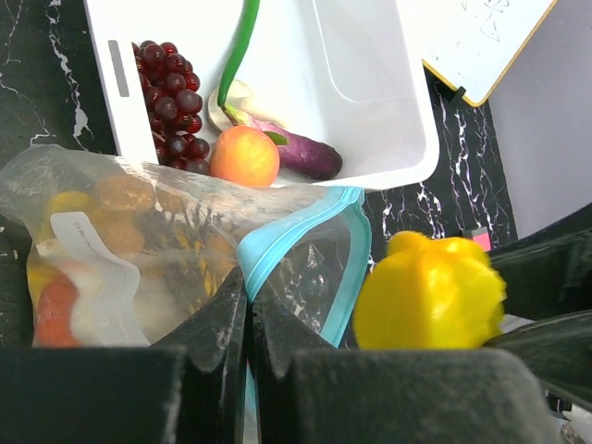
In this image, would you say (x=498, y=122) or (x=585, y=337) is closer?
(x=585, y=337)

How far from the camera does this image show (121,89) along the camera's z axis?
241 millimetres

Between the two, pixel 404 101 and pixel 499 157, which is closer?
pixel 404 101

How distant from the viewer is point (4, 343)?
0.988 feet

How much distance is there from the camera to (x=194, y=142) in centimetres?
36.0

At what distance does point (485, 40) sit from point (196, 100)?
514mm

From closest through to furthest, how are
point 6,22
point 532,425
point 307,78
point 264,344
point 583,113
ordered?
point 532,425 → point 264,344 → point 6,22 → point 307,78 → point 583,113

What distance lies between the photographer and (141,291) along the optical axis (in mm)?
197

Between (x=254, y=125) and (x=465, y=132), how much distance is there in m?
0.462

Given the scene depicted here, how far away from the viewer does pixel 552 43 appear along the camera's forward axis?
2.389ft

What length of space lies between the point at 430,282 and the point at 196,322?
8.5 centimetres

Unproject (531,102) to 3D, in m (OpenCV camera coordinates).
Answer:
(0.424, -0.218, 0.768)

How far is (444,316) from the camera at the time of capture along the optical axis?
140 mm

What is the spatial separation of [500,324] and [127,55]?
0.250m

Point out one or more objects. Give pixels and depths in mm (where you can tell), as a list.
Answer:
- bag (148, 232)
- purple eggplant (306, 154): 451 mm
- teal zipper (289, 236): 128 mm
- green pod (240, 47): 447 mm
- peach-coloured fruit (244, 155): 373 mm

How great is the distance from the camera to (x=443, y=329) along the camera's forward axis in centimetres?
14.0

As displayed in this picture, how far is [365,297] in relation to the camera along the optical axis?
0.524 ft

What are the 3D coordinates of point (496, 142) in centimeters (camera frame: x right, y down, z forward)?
(36.9, -14.7, 78.1)
